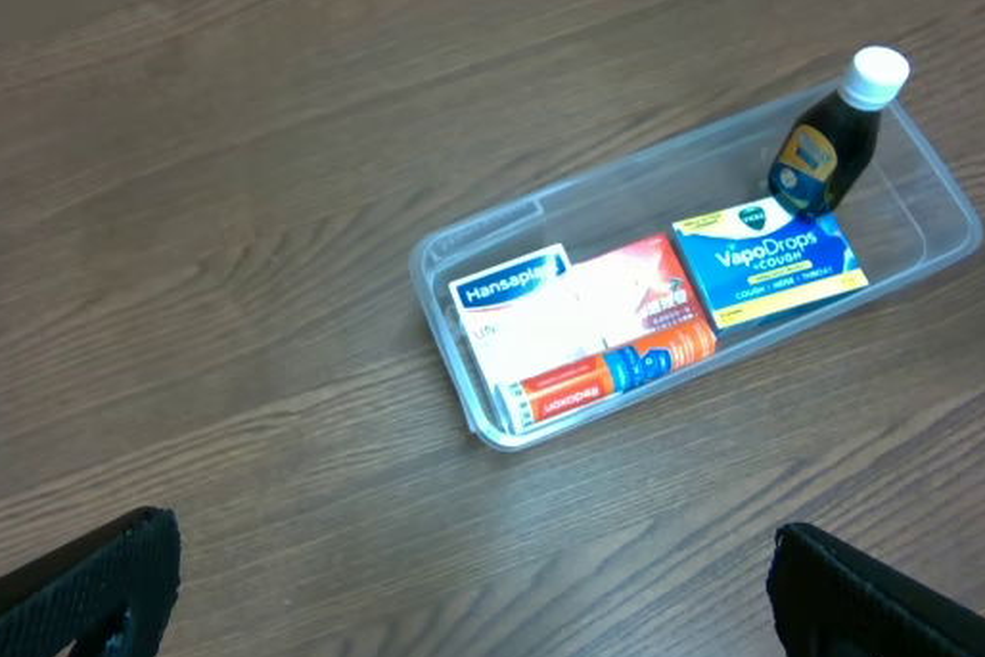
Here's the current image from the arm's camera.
(1) How much distance separates the camera from the white cap located at x=876, y=75, in inches? A rough figure will do.
Solution: 13 in
(2) How far is the dark bottle from where the picture was taken, in inches? A rough figure will do.
Solution: 15 in
(3) i need the depth for the container
(Unit: inches) A rough figure will do.
Solution: 15 in
(4) how long is the dark bottle actually, not in the image
(Unit: inches) A rough figure will do.
Solution: 4 in
(5) What is the Euclidean distance between the white cap located at x=876, y=75 and the container located at x=911, y=221, in inches? A rough figure will do.
Solution: 4 in
